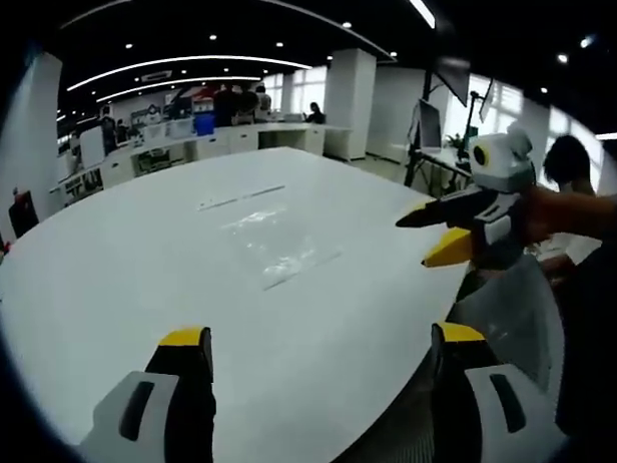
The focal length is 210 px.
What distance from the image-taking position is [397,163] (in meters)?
4.334

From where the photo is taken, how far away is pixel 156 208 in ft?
1.693

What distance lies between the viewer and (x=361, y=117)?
3890 millimetres

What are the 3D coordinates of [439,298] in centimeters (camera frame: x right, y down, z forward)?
(22.9, 11.8, 30.9)

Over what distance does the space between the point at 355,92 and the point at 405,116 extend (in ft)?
4.074

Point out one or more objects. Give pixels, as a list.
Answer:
- large white round-edged worktop (122, 281)

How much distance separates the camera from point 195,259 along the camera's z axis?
360 millimetres

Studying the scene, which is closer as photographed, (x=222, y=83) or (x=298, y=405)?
(x=298, y=405)

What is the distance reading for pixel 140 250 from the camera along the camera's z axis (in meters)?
0.359

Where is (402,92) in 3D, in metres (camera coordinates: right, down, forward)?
(2.015, -3.058, 3.593)

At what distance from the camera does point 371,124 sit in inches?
174.34

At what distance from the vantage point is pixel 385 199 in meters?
0.659

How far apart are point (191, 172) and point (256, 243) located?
631 mm

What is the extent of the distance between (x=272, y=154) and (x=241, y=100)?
10.688 ft

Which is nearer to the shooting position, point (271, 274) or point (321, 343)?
point (321, 343)

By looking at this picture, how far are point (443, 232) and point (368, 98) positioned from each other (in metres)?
4.367

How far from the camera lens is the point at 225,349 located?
223 mm

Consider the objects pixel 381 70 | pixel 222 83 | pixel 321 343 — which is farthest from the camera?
pixel 222 83
